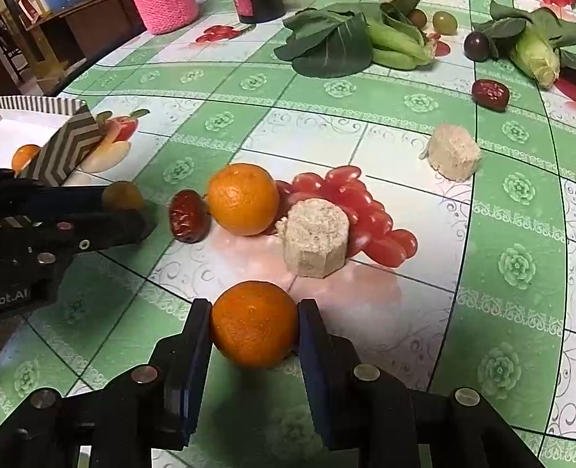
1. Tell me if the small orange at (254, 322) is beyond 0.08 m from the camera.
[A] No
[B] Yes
B
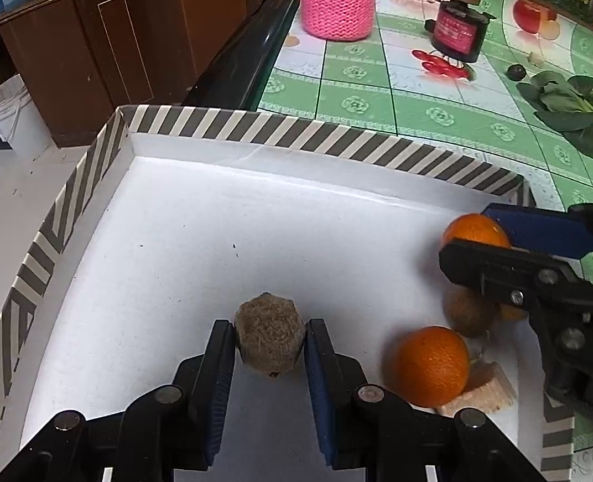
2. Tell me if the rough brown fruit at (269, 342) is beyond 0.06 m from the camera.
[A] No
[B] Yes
B
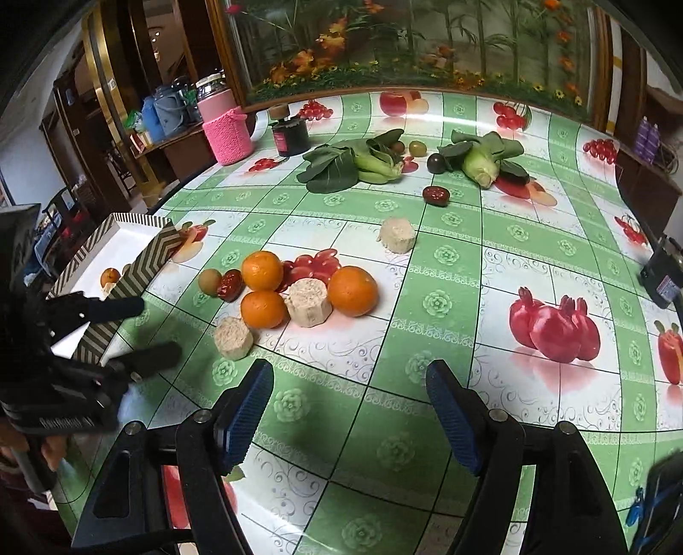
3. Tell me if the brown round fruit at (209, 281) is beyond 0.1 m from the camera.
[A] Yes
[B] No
A
